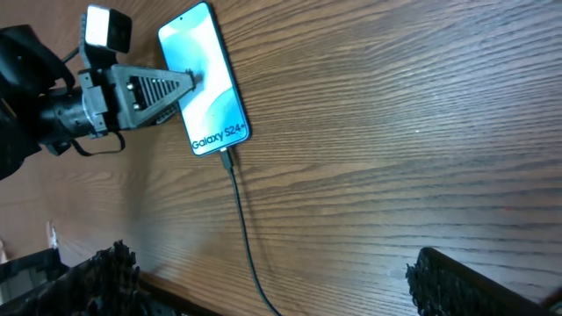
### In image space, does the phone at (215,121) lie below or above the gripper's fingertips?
Above.

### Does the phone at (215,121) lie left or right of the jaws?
Left.

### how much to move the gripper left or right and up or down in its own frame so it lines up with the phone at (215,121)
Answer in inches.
2.8 inches left and 1.0 inches down.

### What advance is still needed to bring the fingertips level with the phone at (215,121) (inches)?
About 9.1 inches.

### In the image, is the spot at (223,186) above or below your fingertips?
Above.

